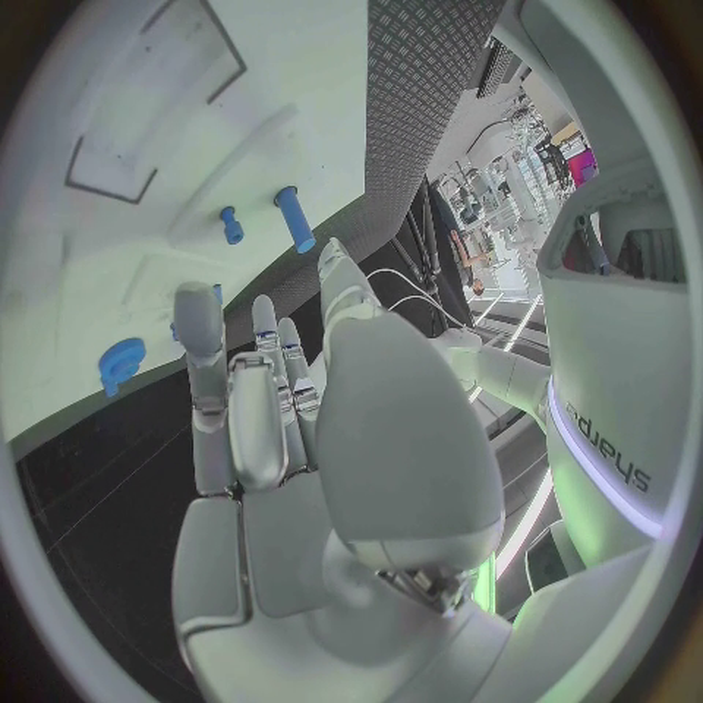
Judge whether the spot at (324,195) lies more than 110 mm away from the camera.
yes
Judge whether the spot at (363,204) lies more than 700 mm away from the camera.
no
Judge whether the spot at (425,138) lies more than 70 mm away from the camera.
yes
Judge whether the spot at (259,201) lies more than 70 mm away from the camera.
yes
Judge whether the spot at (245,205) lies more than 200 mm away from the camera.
no
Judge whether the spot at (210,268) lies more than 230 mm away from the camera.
no
